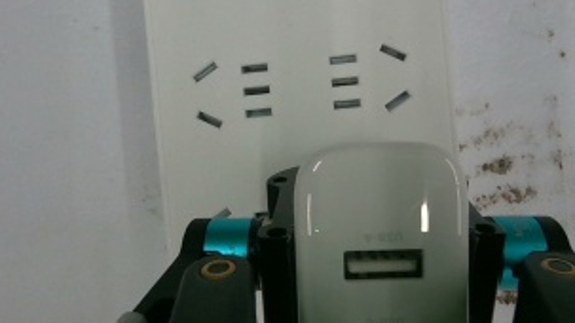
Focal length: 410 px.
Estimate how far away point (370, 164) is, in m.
0.07
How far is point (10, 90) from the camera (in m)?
0.15
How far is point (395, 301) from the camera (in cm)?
7.5
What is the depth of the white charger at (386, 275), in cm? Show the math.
Real size ≈ 3.1 cm
Endpoints: (296, 275), (467, 275)
Size in pixels = 467 - 296 = 171 px
Distance from the camera = focal length × real size / size in pixels = 410 × 3.1 / 171 = 7.4 cm
